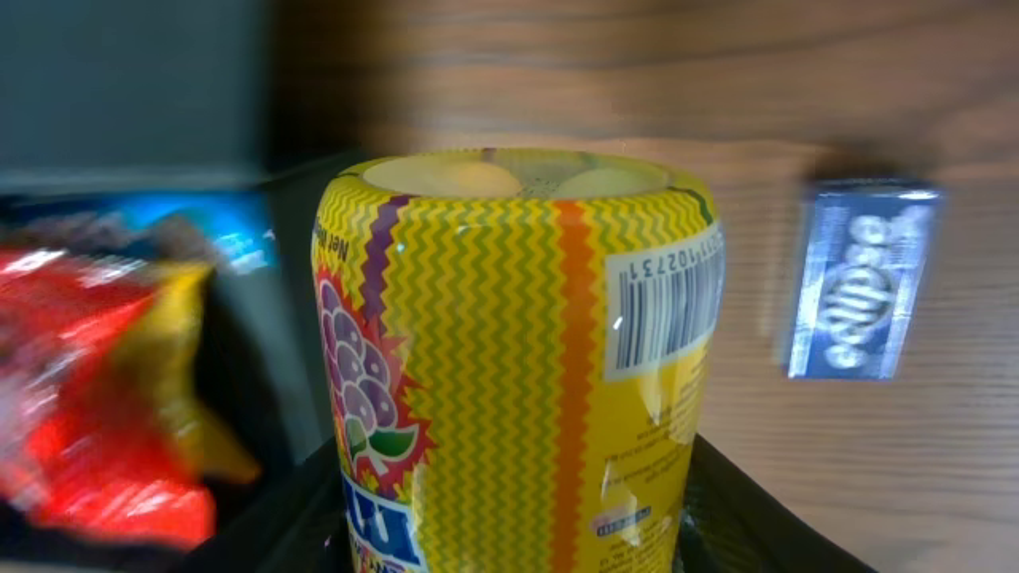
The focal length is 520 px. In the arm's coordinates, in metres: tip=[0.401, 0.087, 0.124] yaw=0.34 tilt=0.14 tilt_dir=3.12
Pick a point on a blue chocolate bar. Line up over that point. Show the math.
Blue chocolate bar: pixel (868, 229)
Where the gripper would land: (549, 247)
Gap right in the picture ≈ 0.111 m
Gap up in the picture ≈ 0.019 m
Picture right, in the arm's axes = (cos(yaw), sin(yaw)) = (cos(0.34), sin(0.34)) = (0.943, 0.333)
Picture up, in the arm's axes = (-sin(yaw), cos(yaw)) = (-0.333, 0.943)
Move = gap right * picture right + gap up * picture up = 0.111 * (0.943, 0.333) + 0.019 * (-0.333, 0.943) = (0.098, 0.055) m
New position = tip + move = (0.401, 0.087) + (0.098, 0.055) = (0.499, 0.142) m
Length of the move = sqrt(0.098^2 + 0.055^2) = 0.112 m
Lined up before moving (within 0.02 m)? 0.112 >= 0.02, so no
